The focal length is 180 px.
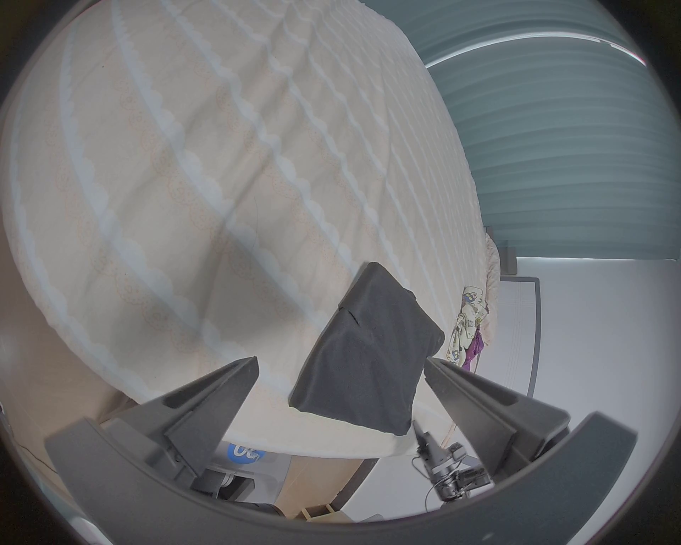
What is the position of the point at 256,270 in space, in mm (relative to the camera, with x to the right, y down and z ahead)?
(-71, -2, 148)

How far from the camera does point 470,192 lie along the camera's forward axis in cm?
80.5

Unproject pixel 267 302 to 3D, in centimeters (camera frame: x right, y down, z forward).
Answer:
(-6.4, 2.6, 15.5)

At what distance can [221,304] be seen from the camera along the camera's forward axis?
129 mm

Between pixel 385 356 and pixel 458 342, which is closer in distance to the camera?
pixel 385 356

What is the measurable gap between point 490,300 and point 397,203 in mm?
1073

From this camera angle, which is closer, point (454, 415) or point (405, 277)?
point (454, 415)

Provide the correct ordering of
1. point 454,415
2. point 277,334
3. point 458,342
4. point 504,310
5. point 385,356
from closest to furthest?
point 454,415, point 277,334, point 385,356, point 458,342, point 504,310

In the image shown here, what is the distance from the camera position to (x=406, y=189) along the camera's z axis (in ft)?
1.044

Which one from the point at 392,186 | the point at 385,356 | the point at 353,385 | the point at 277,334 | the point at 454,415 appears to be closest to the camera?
the point at 454,415

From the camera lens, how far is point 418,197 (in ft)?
1.157

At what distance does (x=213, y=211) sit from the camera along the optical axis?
0.402 ft

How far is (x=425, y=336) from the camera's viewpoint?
30.8 centimetres

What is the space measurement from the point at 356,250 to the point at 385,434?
38.0 centimetres

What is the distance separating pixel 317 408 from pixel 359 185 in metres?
0.278

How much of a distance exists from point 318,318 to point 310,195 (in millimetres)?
130

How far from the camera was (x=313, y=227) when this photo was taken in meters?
0.187

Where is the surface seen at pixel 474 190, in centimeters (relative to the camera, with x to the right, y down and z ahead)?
(84.9, -52.3, 94.0)

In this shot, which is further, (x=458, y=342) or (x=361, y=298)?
(x=458, y=342)

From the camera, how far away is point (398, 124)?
311mm

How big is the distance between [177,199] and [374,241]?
8.87 inches

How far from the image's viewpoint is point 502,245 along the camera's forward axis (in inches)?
56.78

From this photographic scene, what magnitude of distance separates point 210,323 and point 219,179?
115 mm
